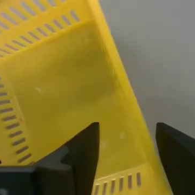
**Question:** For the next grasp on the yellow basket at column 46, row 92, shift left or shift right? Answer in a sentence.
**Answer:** The yellow basket at column 46, row 92 is positioned to the gripper's left.

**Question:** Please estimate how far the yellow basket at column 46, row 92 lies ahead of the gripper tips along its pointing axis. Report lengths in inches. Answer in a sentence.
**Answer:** To be level with the yellow basket at column 46, row 92, the gripper must still advance 2.0 in.

